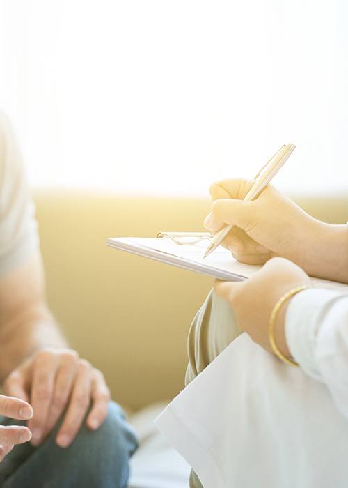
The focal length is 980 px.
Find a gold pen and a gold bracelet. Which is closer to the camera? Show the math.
Gold pen: at (256, 188), depth ≈ 100.7 cm
Gold bracelet: at (273, 323), depth ≈ 86.2 cm
Comparison: 86.2 < 100.7
Closer to the camera: gold bracelet
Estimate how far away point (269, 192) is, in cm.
100.5
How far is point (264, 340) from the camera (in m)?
0.87
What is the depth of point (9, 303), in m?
1.51
